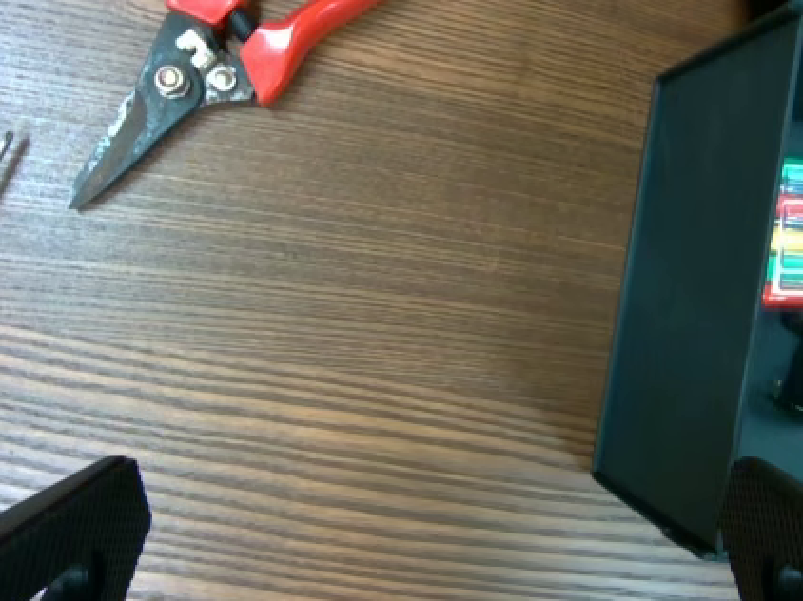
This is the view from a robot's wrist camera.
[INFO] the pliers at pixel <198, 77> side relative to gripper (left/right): left
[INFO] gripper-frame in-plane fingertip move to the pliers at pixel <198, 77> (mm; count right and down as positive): [-87, -36]
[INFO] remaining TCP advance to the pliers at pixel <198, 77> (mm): 162
